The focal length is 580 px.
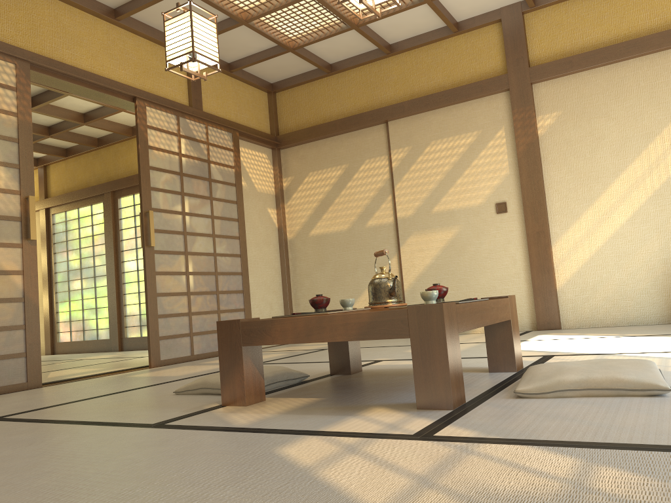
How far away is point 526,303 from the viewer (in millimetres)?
5265

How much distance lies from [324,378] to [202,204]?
292 cm

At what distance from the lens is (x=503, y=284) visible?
5376 mm

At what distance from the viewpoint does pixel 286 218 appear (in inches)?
262

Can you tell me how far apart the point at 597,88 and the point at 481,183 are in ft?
4.15

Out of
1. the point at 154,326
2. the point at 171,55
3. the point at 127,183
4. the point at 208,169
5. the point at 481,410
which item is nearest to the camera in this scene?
the point at 481,410

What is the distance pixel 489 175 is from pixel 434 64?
50.4 inches

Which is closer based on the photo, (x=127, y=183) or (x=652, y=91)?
(x=652, y=91)

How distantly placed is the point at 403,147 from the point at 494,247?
1383 mm

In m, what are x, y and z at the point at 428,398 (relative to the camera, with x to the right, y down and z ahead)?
(0.31, 0.49, 1.95)

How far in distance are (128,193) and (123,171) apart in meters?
0.33

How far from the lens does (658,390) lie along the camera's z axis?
6.01 feet

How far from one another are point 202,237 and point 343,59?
8.18 feet

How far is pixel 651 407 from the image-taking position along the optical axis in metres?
1.70

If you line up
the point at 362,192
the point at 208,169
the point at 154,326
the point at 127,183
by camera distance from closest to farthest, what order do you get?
the point at 154,326, the point at 208,169, the point at 362,192, the point at 127,183

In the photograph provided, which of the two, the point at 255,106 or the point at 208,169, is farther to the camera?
the point at 255,106

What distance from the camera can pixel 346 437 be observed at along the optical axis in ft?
5.41

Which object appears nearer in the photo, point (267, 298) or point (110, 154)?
point (267, 298)

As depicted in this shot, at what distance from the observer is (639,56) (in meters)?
4.86

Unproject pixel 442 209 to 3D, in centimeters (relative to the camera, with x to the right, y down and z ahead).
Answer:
(105, -41, 570)

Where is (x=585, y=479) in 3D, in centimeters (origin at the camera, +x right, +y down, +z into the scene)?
(48, 44, 112)

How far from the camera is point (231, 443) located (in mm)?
1690

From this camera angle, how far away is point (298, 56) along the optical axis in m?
5.87
